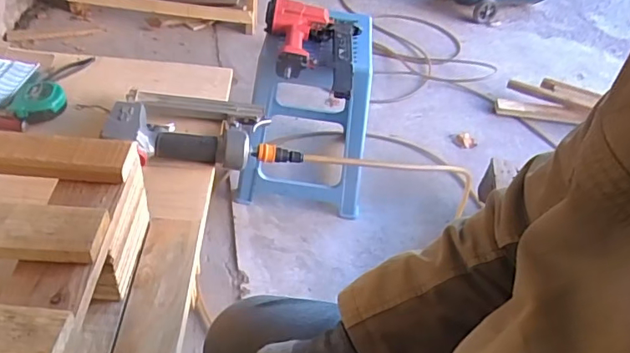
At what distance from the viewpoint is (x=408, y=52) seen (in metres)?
2.183

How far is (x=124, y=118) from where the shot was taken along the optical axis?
2.207ft

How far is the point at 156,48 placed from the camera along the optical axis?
196.6 centimetres

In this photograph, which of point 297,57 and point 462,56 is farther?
point 462,56

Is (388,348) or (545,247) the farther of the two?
(388,348)

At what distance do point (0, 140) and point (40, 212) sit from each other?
11.8 cm

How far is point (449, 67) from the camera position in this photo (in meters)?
2.147

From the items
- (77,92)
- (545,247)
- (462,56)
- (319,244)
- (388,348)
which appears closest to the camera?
(545,247)

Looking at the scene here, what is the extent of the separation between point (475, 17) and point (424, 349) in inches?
96.15

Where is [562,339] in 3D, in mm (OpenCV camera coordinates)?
(127, 84, 269)

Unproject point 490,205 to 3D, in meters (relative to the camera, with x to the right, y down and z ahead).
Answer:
(0.164, 0.028, 0.489)

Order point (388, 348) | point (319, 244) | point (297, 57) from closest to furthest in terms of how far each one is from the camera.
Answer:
point (388, 348) → point (297, 57) → point (319, 244)

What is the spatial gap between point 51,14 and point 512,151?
1.771 meters

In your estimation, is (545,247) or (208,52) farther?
(208,52)

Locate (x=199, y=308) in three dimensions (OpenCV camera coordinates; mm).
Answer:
(-283, 323, 1232)

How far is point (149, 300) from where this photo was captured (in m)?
0.528

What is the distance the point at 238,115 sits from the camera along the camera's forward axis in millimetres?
778

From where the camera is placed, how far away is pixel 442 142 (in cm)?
180.7

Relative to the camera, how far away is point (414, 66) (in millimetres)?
2103

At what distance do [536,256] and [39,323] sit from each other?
34.6 cm

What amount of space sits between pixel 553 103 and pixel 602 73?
21.97 inches

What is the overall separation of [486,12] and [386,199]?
61.37 inches

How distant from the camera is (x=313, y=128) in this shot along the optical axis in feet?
5.693
